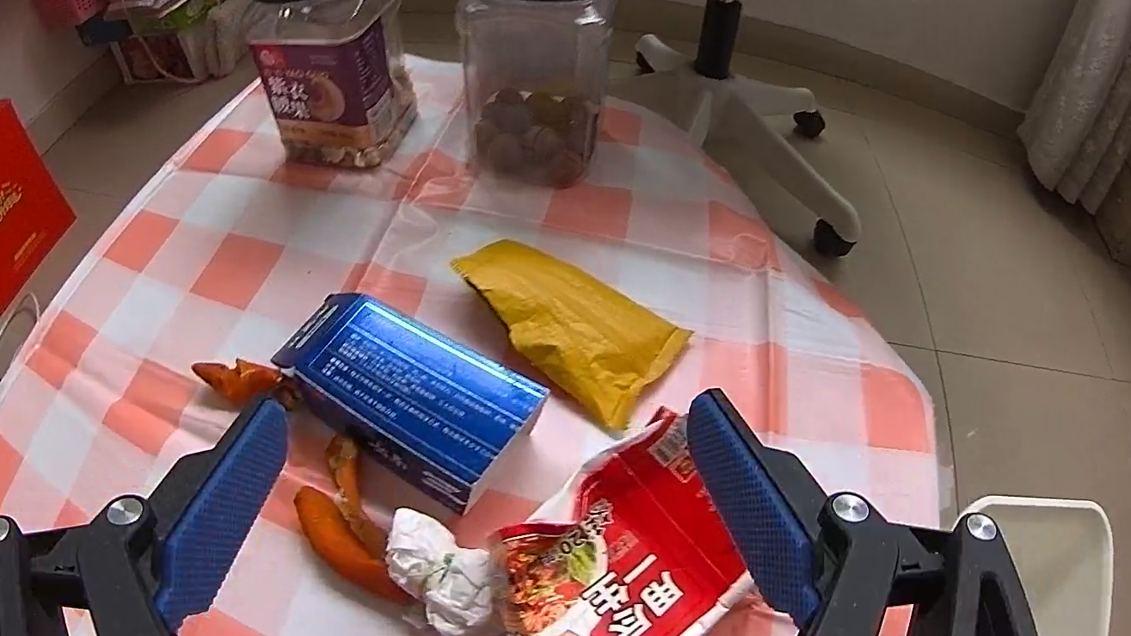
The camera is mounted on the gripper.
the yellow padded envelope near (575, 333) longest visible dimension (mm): 128
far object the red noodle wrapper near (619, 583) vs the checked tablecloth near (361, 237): checked tablecloth
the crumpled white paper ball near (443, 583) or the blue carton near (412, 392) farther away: blue carton
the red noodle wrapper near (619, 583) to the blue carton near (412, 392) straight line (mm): 123
